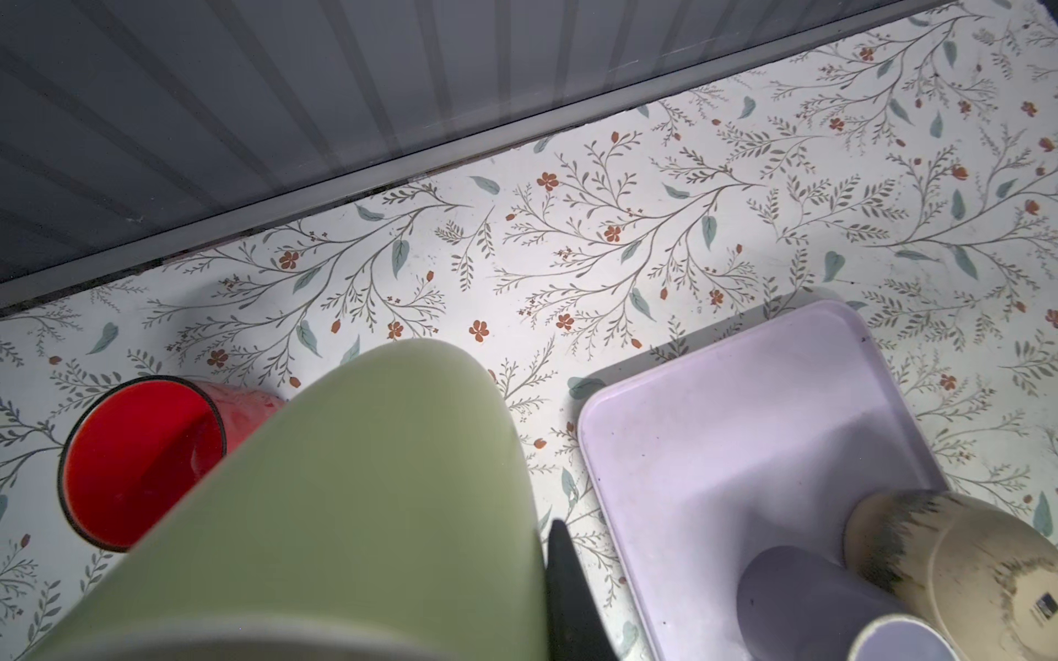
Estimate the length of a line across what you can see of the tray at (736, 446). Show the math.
Physical size ~ 26.7 cm
Edges: (617, 548), (916, 426)
Apparent size = sqrt((916 - 617)**2 + (548 - 426)**2) = 323 px
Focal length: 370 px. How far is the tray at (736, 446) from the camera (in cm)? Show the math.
Depth = focal length * physical size / apparent size = 370 * 26.7 / 323 = 30.6 cm
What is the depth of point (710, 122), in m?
0.37
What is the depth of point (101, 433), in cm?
22.0
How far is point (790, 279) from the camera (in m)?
0.34
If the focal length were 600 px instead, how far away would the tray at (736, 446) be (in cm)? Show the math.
Depth = focal length * physical size / apparent size = 600 * 26.7 / 323 = 49.6 cm
